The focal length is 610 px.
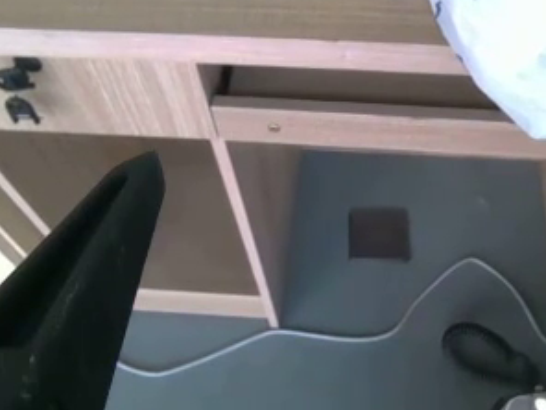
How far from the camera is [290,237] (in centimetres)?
115.2

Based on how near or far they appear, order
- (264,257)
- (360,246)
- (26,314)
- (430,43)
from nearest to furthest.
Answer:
(26,314), (430,43), (264,257), (360,246)

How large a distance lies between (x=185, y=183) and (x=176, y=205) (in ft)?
0.143

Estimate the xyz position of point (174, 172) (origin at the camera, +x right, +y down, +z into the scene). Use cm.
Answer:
(-17.1, -5.6, 109.7)

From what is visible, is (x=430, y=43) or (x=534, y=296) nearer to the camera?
(x=430, y=43)

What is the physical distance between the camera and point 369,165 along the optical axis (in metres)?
1.226

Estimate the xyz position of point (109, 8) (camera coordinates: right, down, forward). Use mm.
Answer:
(-124, -150, 479)

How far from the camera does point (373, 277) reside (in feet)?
3.577

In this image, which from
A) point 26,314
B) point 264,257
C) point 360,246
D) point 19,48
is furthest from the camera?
point 360,246

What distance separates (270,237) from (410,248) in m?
0.330

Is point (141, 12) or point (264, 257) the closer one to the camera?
point (141, 12)

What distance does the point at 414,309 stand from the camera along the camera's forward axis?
41.45 inches

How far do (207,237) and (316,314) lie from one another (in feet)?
0.764

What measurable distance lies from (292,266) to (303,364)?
0.594ft

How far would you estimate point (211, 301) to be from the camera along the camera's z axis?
1021 mm

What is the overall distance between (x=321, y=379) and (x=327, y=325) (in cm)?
9.2

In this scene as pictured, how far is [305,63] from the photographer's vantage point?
46.1 centimetres

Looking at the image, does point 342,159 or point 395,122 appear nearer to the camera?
point 395,122

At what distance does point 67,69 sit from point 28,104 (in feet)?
0.145

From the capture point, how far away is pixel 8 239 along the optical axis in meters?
0.826

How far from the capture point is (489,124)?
0.522 m

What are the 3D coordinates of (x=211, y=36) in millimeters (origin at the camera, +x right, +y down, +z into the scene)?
(-45, -124, 454)

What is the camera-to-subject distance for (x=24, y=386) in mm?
81
